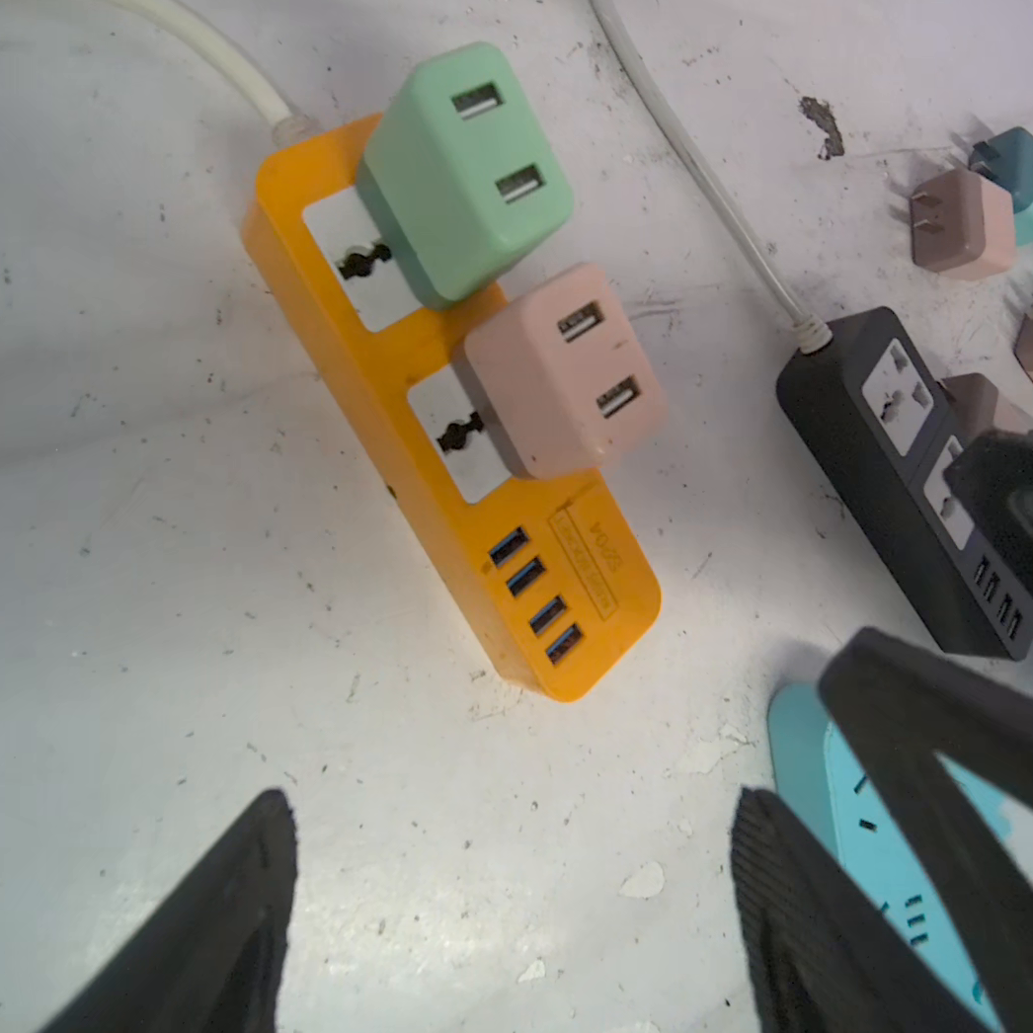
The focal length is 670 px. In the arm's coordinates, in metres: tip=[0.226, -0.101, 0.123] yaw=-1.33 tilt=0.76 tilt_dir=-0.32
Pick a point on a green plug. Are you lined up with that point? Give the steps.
Green plug: at (466, 195)
Spot straight below the gripper: (347, 702)
Error right in the image ≈ 0.002 m
Error up in the image ≈ 0.106 m
Image right, in the arm's axes = (cos(yaw), sin(yaw)) = (cos(-1.33), sin(-1.33)) = (0.238, -0.971)
Image up, in the arm's axes = (-sin(yaw), cos(yaw)) = (0.971, 0.238)
Move = error right × image right + error up × image up = 0.002 × (0.238, -0.971) + 0.106 × (0.971, 0.238) = (0.103, 0.023) m
New position = tip + move = (0.226, -0.101) + (0.103, 0.023) = (0.329, -0.078) m
Distance to move = √(0.103² + 0.023²) = 0.106 m
Lined up (within 0.02 m)? 0.106 ≥ 0.02, so no
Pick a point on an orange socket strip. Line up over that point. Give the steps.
Orange socket strip: at (558, 618)
Spot straight below the gripper: (347, 702)
Error right in the image ≈ 0.052 m
Error up in the image ≈ 0.022 m
Image right, in the arm's axes = (cos(yaw), sin(yaw)) = (cos(-1.33), sin(-1.33)) = (0.238, -0.971)
Image up, in the arm's axes = (-sin(yaw), cos(yaw)) = (0.971, 0.238)
Move = error right × image right + error up × image up = 0.052 × (0.238, -0.971) + 0.022 × (0.971, 0.238) = (0.034, -0.045) m
New position = tip + move = (0.226, -0.101) + (0.034, -0.045) = (0.260, -0.146) m
Distance to move = √(0.034² + (-0.045)²) = 0.056 m
Lined up before the move (within 0.02 m)? 0.056 ≥ 0.02, so no
